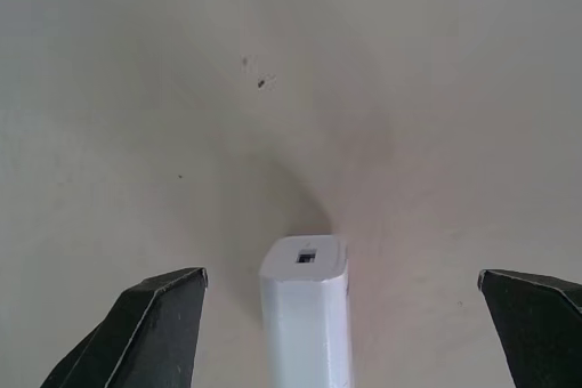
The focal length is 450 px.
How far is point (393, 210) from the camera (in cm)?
14.1
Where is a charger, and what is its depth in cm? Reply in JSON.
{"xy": [307, 328], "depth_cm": 11.8}
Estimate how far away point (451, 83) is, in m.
0.130
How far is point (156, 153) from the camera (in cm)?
14.3
